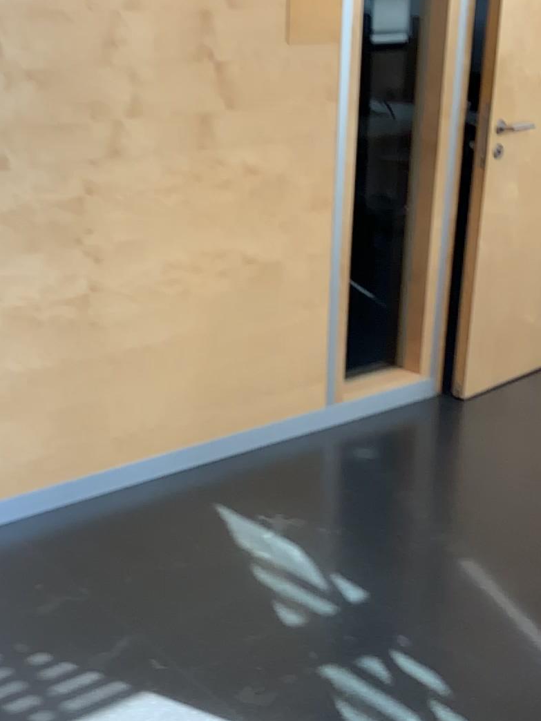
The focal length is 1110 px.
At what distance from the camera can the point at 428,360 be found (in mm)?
4401

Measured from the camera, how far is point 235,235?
3.70m

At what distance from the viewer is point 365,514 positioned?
3444 millimetres

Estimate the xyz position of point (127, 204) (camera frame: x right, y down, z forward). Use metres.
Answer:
(-0.43, -0.47, 3.40)

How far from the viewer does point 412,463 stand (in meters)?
3.83

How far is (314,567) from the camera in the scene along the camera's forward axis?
3.12 metres

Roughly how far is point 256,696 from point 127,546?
82 cm

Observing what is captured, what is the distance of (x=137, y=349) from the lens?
3567mm

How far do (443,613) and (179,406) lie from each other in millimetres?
1241

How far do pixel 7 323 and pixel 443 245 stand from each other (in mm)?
1783

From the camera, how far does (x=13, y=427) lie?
334cm

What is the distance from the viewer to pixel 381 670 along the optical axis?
2655 mm

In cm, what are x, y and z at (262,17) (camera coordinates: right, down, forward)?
(-3, -105, 352)

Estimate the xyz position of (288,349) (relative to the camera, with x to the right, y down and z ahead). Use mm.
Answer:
(62, -38, 3996)

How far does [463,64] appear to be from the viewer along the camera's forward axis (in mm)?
4060
